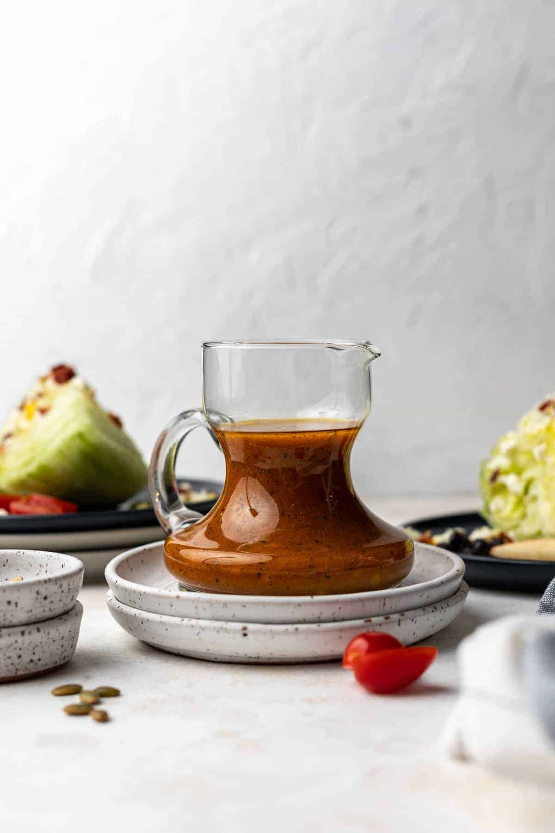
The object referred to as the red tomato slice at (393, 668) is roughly three centimetres long.
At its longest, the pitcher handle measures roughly five centimetres.
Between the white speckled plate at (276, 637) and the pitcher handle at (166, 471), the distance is eleven centimetres.
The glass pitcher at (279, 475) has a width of nine centimetres.
